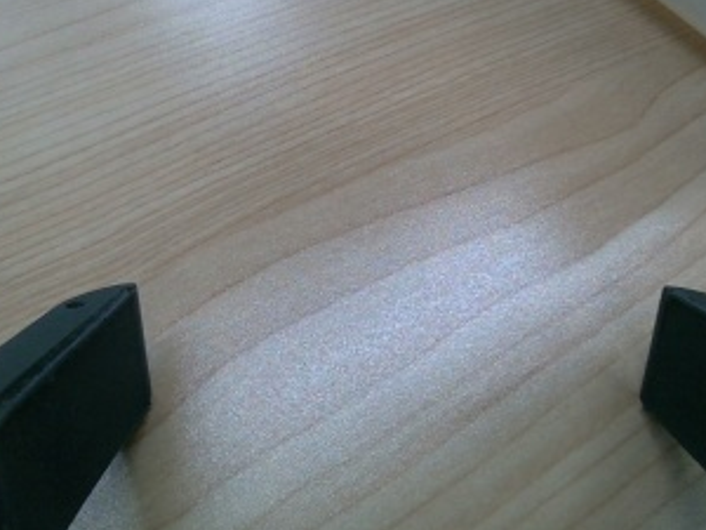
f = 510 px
The distance of the spot at pixel <243, 140> from the bare tabletop near <323, 166> is about 2.1cm.
In camera coordinates, the bare tabletop near <323, 166> has a depth of 12.1cm.
Taking the spot at pixel <462, 380> as the reference, the spot at pixel <243, 140> is farther away by 2.6cm.
The spot at pixel <584, 305> has a depth from the camera of 10.5cm.
Between the spot at pixel <476, 340> and the spot at pixel <391, 123>, the lens is nearest to the spot at pixel <476, 340>.
The spot at pixel <563, 514> and the spot at pixel <650, 232> differ in depth, and the closer of them is the spot at pixel <563, 514>.
